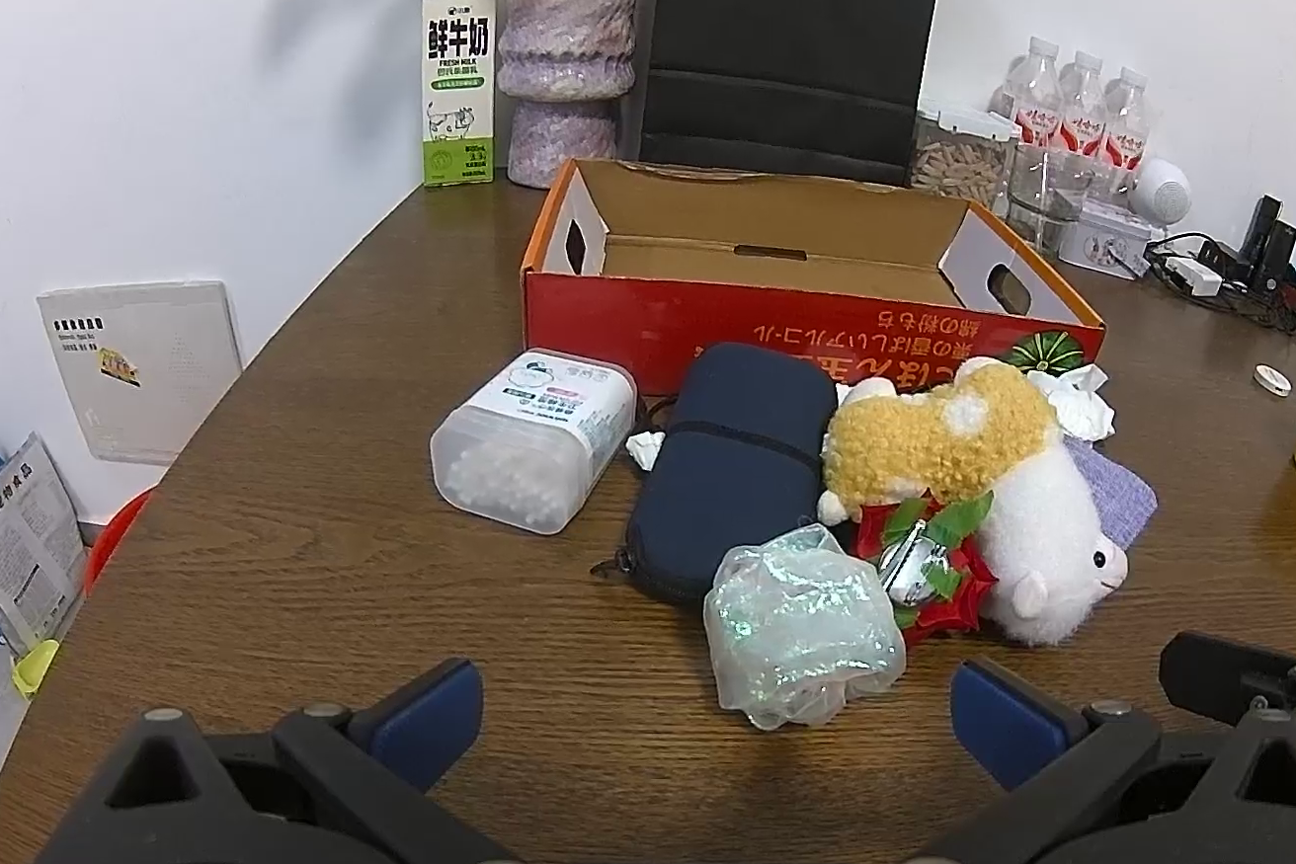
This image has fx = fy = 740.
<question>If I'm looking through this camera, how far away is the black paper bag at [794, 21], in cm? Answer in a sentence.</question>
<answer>From where the picture was taken, the black paper bag at [794, 21] is about 57.1 cm away.</answer>
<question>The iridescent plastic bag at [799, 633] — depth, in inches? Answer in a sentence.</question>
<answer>Relative to the camera, the iridescent plastic bag at [799, 633] sits at a depth of 8.7 in.</answer>
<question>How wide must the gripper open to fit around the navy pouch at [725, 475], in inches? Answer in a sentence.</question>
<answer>The span of the navy pouch at [725, 475] from edge to edge is 2.6 in.</answer>
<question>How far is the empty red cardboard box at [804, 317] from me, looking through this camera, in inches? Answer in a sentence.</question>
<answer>The distance from the camera to the empty red cardboard box at [804, 317] is 14.4 in.</answer>
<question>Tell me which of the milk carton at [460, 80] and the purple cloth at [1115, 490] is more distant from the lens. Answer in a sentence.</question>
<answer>Between the milk carton at [460, 80] and the purple cloth at [1115, 490], the one lying at greater depth is the milk carton.</answer>
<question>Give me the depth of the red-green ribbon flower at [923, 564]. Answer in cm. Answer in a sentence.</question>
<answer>The distance between the lens and the red-green ribbon flower at [923, 564] is 27.0 cm.</answer>
